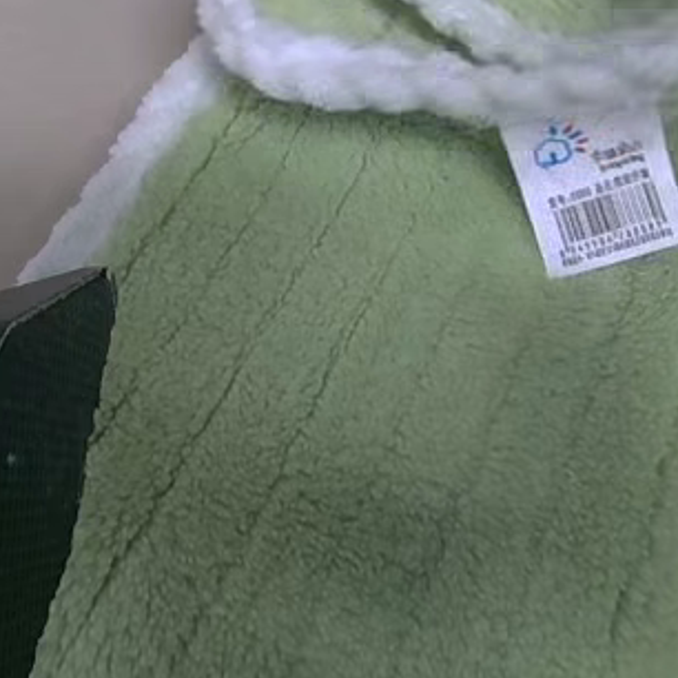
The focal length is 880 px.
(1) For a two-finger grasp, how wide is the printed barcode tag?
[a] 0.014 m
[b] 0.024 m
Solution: b
